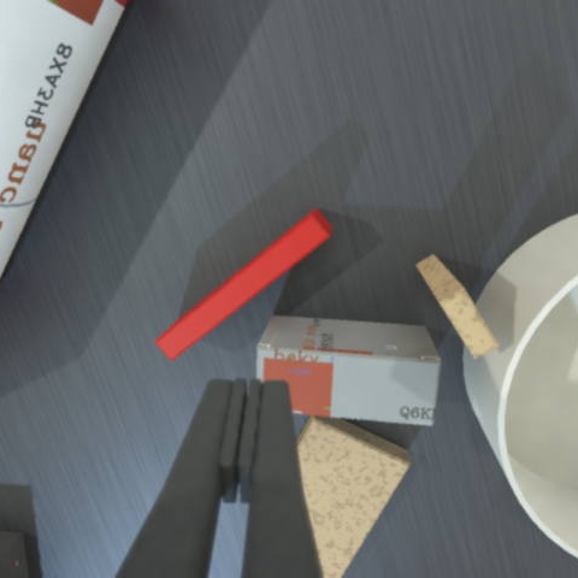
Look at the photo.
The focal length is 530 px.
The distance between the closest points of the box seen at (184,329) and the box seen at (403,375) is 0.012 m.
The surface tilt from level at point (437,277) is 90°.
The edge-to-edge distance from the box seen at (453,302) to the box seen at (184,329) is 0.031 m.
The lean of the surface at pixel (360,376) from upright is 90°.
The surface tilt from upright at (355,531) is 90°.
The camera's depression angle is 75°.
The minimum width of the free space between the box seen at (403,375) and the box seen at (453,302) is 0.009 m.
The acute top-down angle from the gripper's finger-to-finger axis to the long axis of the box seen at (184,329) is 40°.
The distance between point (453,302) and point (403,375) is 0.033 m.
